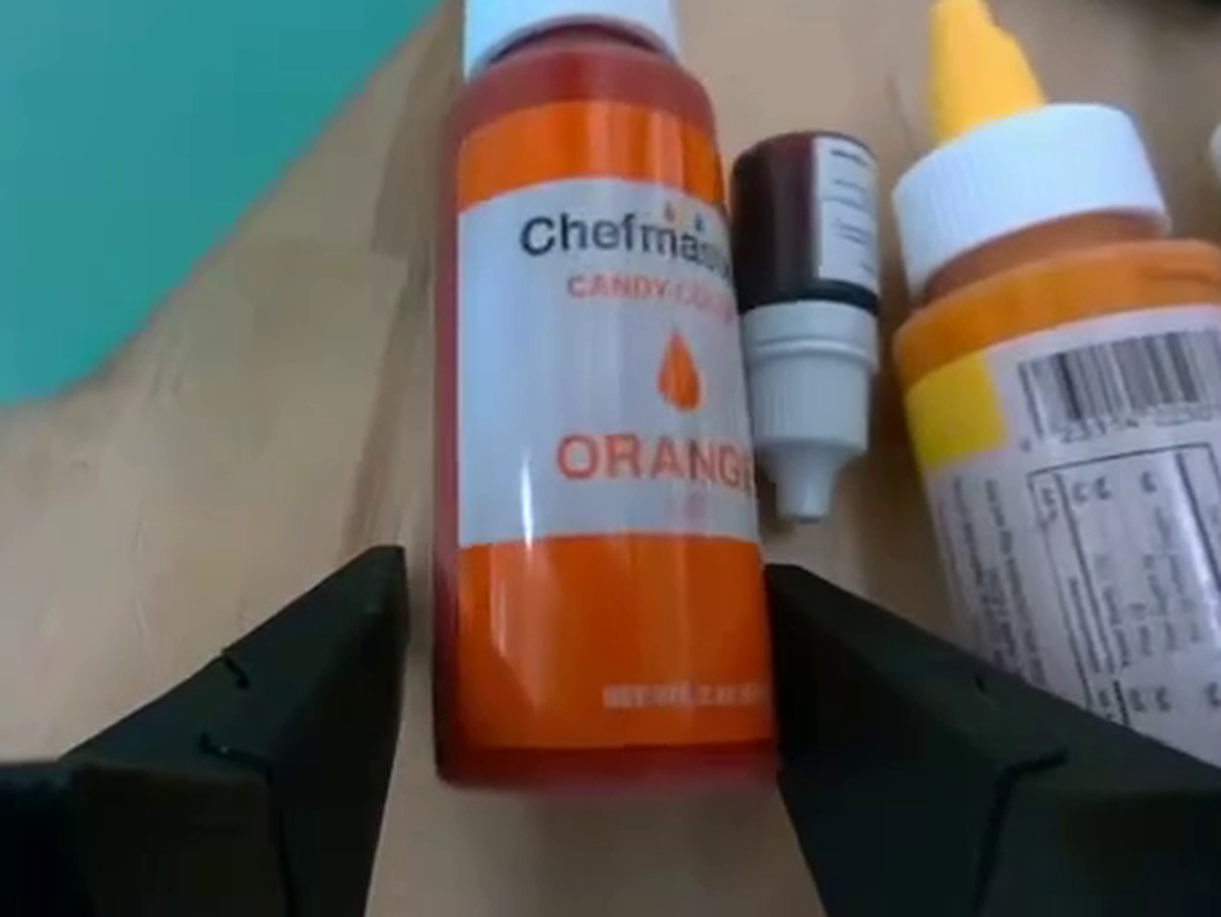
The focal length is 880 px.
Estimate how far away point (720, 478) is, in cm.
9.0
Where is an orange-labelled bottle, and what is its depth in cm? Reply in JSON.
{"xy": [598, 430], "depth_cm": 8.7}
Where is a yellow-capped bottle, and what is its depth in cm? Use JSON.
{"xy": [1102, 457], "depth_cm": 8.6}
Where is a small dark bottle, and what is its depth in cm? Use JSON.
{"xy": [807, 294], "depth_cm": 10.8}
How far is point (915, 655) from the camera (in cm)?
7.8
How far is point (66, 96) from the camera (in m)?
0.087
